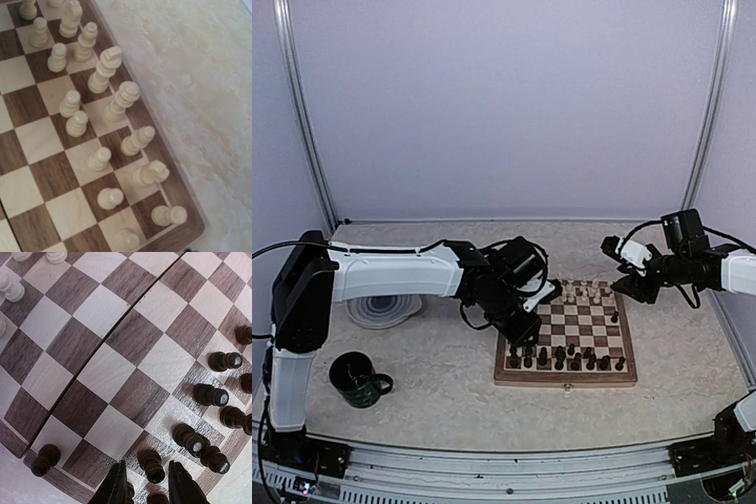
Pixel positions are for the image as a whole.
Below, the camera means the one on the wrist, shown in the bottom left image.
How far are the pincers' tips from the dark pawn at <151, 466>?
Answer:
It's 1.3 centimetres.
